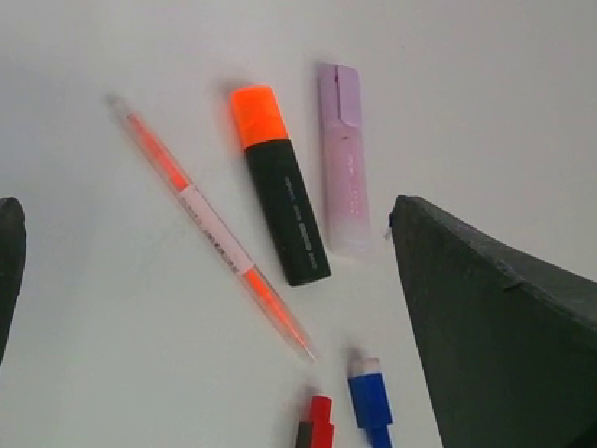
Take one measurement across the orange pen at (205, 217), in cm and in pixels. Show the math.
True size ≈ 15.8 cm
Endpoints: (116, 100), (313, 358)
Size in the image = √((313 − 116)² + (358 − 100)²) = 325 px
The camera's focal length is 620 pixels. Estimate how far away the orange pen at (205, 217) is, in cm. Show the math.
Depth = focal length × true size ÷ size in the image = 620 × 15.8 ÷ 325 = 30.1 cm
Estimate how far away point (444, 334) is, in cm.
11.6
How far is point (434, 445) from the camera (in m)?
0.302
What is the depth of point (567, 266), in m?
0.408
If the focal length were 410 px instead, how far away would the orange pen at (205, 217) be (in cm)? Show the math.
Depth = focal length × true size ÷ size in the image = 410 × 15.8 ÷ 325 = 19.9 cm
